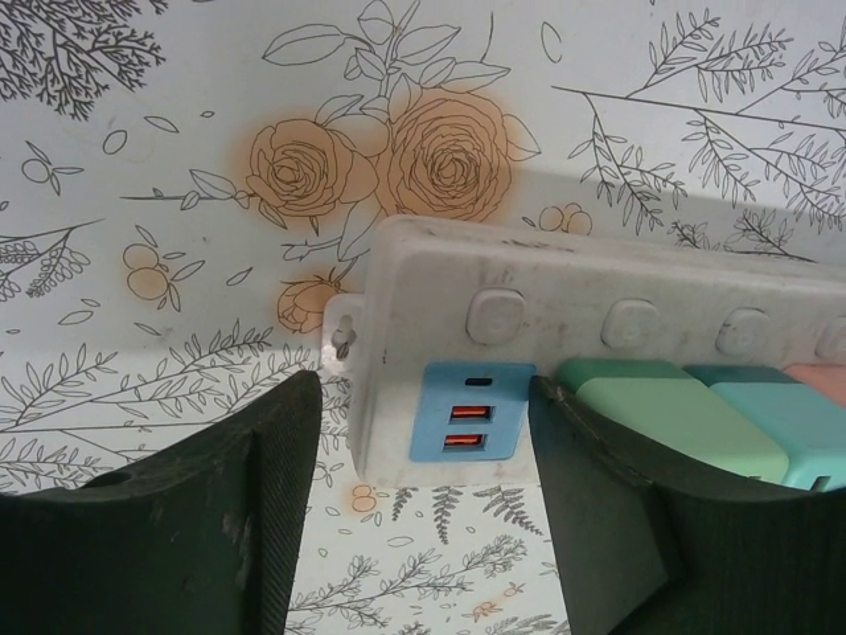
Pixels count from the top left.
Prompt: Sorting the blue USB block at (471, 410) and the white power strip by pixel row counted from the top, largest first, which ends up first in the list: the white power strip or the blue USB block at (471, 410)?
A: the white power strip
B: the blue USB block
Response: B

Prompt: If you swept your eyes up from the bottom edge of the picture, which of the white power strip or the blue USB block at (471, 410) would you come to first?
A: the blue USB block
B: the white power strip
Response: A

